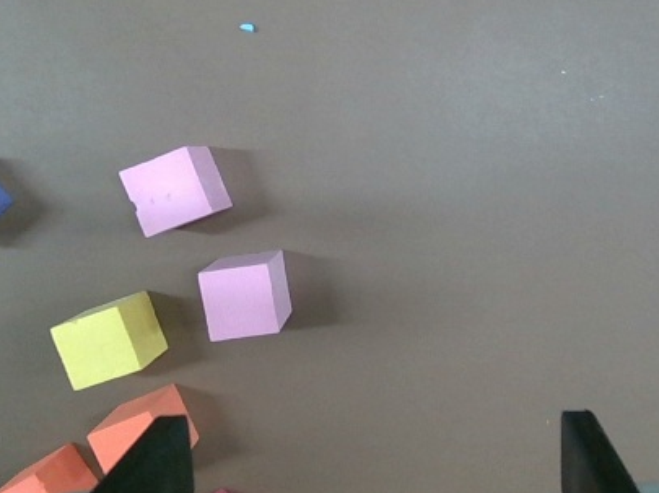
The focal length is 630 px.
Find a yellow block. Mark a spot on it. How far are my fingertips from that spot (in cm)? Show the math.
Where the fingertips would meet: at (377, 420), depth: about 16.4 cm
Yellow block: at (109, 342), depth: about 53.4 cm
Ahead = object depth - fingertip depth = 53.4 - 16.4 = 37.0 cm
Right of the fingertips: about -25.3 cm
Down from the fingertips: about 6.9 cm
Straight-line distance = sqrt(ahead^2 + right^2 + down^2) = sqrt(37.0^2 + (-25.3)^2 + 6.9^2) = 45.4 cm
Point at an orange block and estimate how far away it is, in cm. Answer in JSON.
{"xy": [62, 472], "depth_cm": 57.0}
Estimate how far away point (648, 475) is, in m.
0.597
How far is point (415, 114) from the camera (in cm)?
57.3
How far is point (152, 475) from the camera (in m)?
0.126
